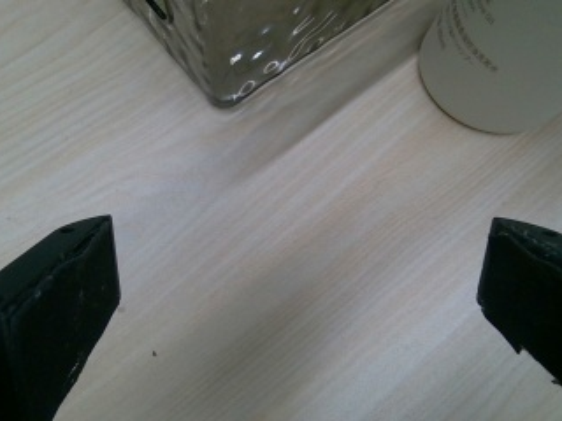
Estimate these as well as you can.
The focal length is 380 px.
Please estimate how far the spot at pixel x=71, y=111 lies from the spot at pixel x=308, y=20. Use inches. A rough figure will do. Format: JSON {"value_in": 5}
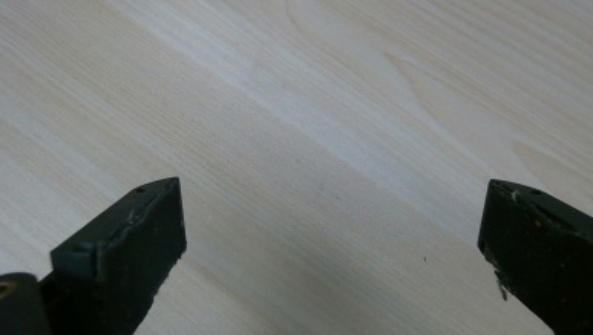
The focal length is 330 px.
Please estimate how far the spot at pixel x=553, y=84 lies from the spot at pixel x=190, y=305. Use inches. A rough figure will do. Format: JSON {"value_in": 9}
